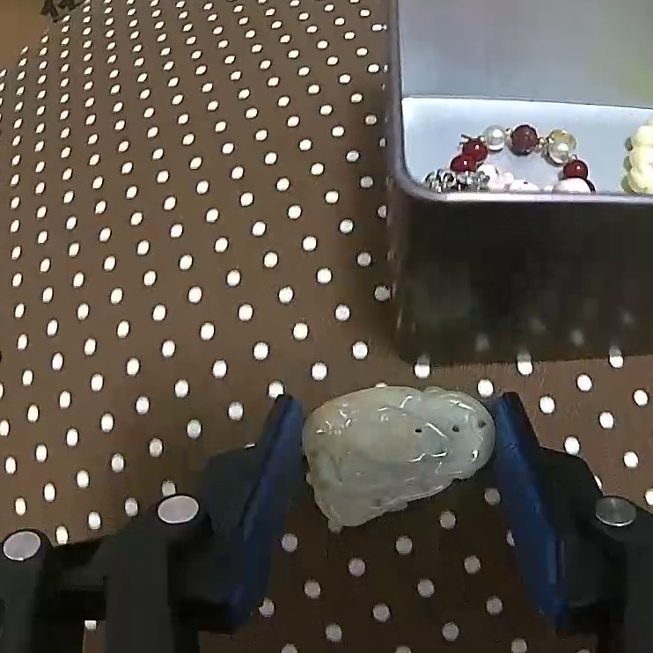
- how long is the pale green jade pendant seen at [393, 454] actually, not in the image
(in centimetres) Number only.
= 4.2
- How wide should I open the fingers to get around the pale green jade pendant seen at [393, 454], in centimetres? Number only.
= 2.7
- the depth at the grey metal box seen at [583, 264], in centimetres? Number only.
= 9.4
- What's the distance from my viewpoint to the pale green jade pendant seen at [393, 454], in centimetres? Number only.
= 11.2
